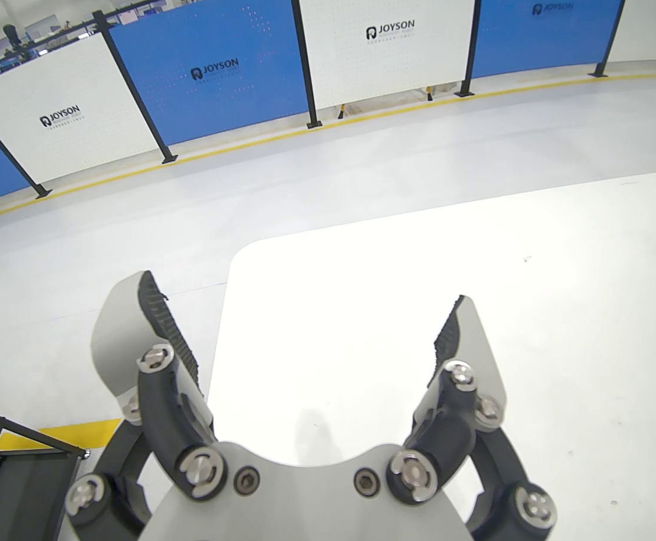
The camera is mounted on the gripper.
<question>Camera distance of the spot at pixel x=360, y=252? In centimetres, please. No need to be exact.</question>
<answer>40 centimetres</answer>
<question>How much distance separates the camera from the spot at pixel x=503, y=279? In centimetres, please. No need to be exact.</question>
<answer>34 centimetres</answer>
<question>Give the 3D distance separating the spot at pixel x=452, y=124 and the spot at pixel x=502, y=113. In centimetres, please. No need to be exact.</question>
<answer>45 centimetres</answer>
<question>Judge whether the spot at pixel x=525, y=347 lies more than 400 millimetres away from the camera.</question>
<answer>no</answer>
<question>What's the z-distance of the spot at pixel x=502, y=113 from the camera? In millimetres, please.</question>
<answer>2386 millimetres</answer>
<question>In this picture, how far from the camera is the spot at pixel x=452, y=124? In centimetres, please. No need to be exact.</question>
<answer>234 centimetres</answer>
